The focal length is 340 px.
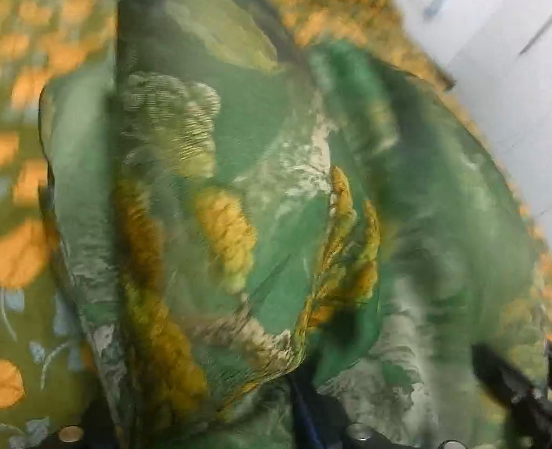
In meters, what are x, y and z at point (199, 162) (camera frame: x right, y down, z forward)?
(-0.019, -0.016, 0.081)

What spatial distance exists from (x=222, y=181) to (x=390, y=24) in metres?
1.556

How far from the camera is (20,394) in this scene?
9.8cm

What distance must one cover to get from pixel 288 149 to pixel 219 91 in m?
0.024

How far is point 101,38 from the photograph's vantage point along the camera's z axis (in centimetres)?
26.7

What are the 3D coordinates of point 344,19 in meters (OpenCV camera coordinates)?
(0.250, -0.663, 0.911)

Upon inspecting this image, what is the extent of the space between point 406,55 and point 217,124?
121.3 cm

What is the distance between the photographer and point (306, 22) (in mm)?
699

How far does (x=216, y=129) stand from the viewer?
8.3cm

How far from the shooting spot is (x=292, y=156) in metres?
0.089

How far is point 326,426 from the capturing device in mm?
76

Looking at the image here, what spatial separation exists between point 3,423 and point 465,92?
7.254ft

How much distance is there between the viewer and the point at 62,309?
129mm

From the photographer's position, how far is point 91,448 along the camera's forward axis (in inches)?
2.27

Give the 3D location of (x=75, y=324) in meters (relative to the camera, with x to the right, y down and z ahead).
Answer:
(-0.091, 0.044, 0.128)

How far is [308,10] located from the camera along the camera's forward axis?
31.21 inches
